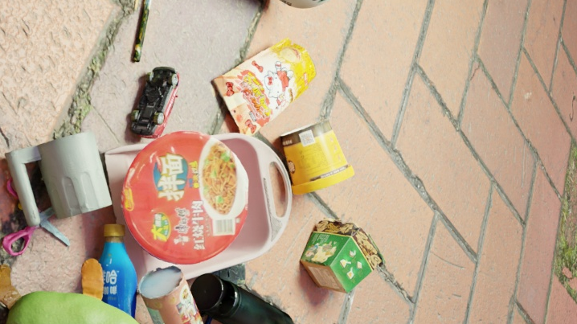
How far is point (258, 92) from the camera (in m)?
1.290
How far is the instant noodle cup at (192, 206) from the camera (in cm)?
108.3
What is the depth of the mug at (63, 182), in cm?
98.0
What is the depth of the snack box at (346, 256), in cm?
141.5
